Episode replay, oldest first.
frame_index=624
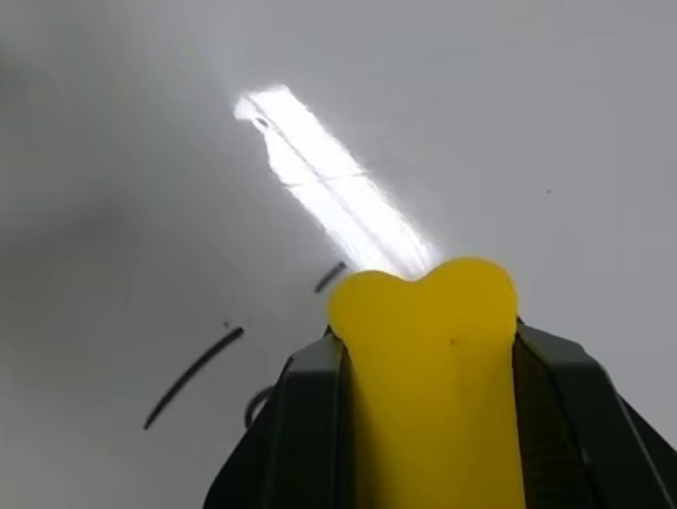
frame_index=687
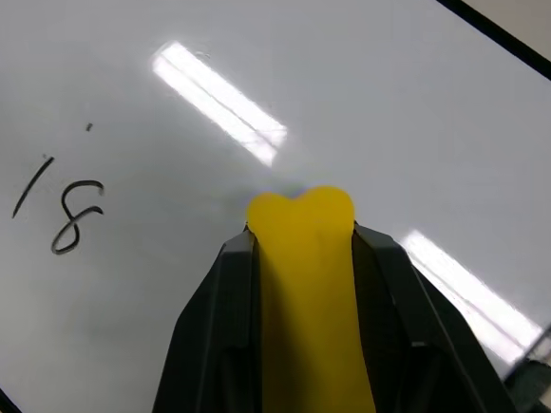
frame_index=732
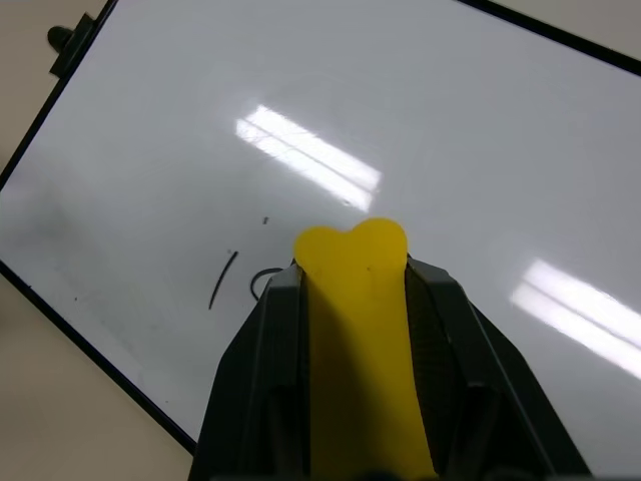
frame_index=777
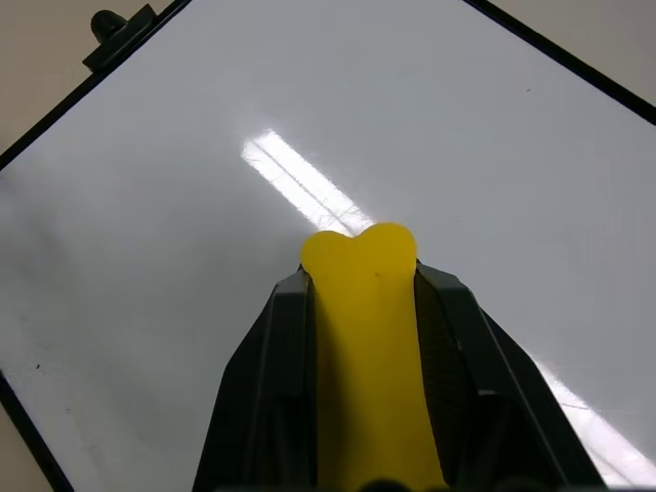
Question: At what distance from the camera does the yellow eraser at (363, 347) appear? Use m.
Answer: 0.088m

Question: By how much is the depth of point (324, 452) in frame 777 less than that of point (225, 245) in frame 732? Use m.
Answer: 0.096m

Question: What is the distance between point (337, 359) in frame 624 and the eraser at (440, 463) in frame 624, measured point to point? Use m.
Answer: 0.020m

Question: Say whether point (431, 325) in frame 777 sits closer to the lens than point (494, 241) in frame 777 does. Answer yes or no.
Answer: yes

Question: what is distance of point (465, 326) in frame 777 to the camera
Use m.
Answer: 0.070m

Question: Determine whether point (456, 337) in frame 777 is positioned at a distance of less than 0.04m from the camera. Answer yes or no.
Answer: no

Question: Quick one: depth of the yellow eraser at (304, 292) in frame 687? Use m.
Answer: 0.089m

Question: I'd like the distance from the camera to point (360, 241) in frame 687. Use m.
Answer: 0.088m

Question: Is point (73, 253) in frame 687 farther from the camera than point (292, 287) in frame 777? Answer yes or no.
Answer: yes

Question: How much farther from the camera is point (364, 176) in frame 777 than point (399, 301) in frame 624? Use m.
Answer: 0.037m

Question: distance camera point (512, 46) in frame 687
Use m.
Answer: 0.129m

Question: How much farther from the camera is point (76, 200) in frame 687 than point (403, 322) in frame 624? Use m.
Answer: 0.044m

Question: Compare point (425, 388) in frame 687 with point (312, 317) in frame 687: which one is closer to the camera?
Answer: point (425, 388) in frame 687

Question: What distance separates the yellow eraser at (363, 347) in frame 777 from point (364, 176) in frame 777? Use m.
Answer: 0.065m

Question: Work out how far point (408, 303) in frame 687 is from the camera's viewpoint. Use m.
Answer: 0.067m

